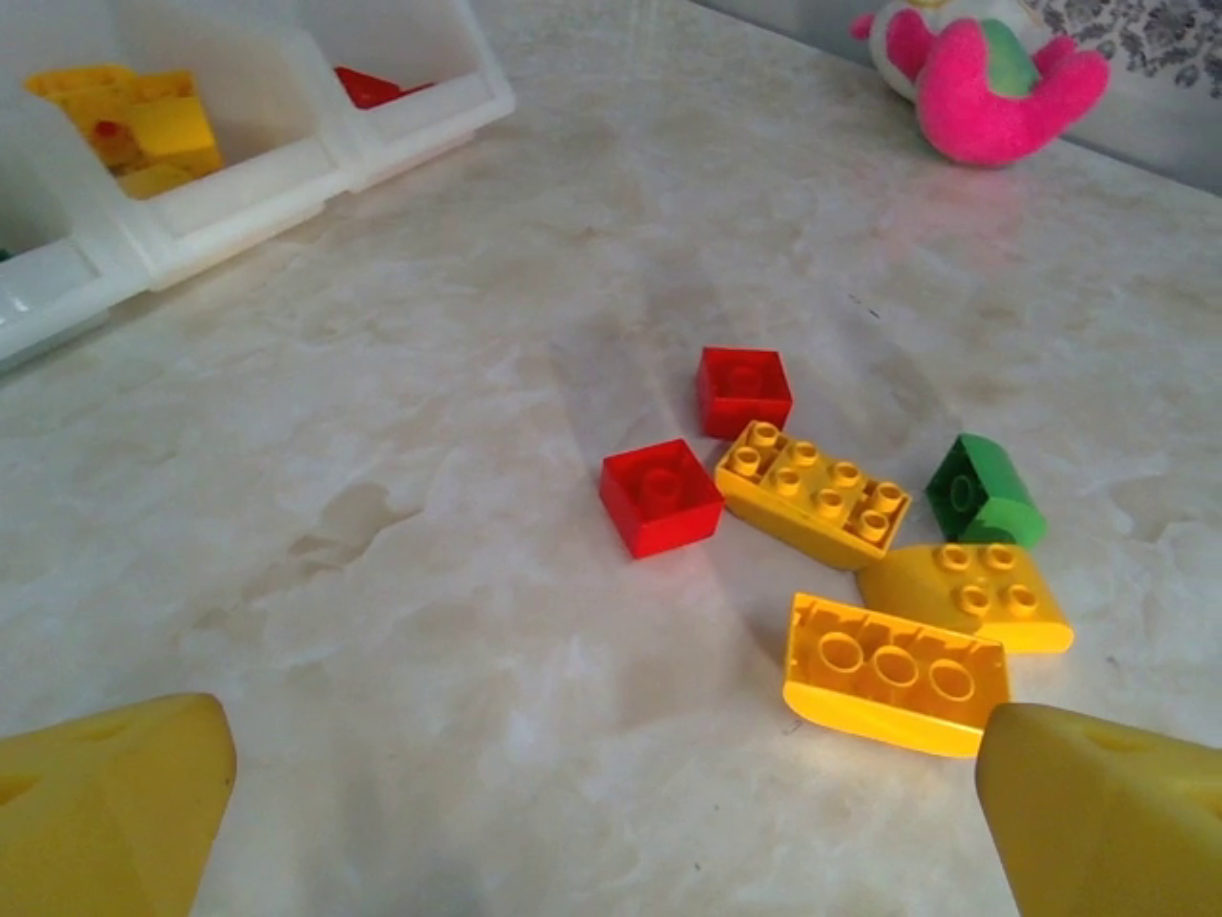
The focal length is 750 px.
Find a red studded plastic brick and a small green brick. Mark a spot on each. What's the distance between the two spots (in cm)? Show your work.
Red studded plastic brick: at (663, 505), depth ≈ 25.1 cm
Small green brick: at (978, 495), depth ≈ 26.1 cm
Difference in the image plane ≈ 11.1 cm
Depth difference = 26.1 - 25.1 = 1.0 cm
Straight-line distance = sqrt(difference in the image plane^2 + depth difference^2) = sqrt(11.1^2 + 1.0^2) = 11.1 cm
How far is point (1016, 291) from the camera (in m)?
0.40
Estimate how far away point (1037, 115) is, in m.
0.47
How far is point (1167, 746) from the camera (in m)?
0.08
